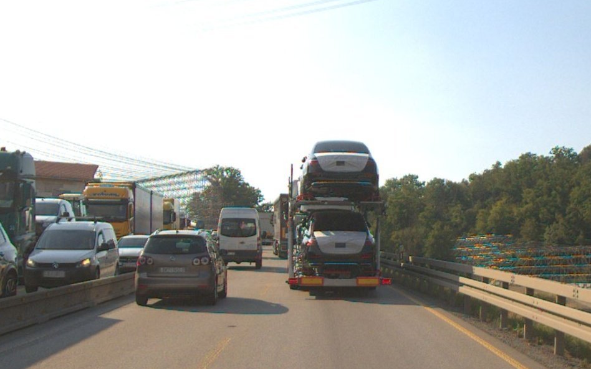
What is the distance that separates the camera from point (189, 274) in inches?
816

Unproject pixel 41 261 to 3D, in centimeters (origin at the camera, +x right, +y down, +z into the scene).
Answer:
(-631, 184, 2542)

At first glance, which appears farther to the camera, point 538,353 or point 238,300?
point 238,300

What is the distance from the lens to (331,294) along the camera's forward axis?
25107 mm

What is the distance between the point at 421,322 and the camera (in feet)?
56.6

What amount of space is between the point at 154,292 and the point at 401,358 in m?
9.63

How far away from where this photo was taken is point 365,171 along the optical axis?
23.7 metres

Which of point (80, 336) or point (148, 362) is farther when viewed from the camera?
point (80, 336)

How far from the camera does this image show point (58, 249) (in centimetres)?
2612

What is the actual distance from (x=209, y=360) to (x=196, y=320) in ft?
19.0

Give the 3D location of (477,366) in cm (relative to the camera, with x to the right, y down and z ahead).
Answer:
(208, 199, 1135)

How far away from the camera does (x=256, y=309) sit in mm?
20110

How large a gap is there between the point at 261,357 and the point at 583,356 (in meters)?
4.49

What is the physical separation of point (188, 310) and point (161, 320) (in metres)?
2.85

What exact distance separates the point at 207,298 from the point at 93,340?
22.5ft

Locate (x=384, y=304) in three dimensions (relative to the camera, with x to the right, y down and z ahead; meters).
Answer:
(1.93, 2.48, 21.65)

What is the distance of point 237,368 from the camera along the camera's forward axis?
11250 mm

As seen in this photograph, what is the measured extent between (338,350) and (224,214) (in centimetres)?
3154

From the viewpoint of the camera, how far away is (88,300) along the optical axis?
20784 mm

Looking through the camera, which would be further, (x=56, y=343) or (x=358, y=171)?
(x=358, y=171)

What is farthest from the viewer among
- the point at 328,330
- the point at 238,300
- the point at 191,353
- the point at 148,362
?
the point at 238,300

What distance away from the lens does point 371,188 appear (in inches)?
980

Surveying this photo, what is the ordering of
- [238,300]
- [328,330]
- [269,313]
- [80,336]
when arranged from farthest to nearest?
[238,300] > [269,313] > [328,330] > [80,336]
